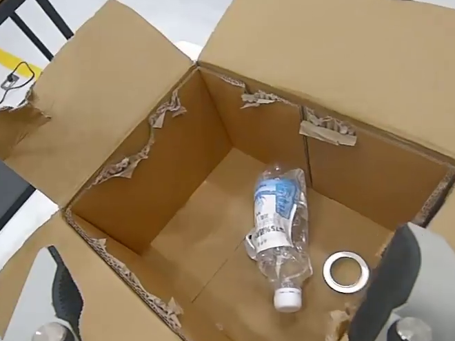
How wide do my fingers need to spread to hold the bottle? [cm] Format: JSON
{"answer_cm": 6.5}
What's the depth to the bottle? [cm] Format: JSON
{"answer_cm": 39.5}
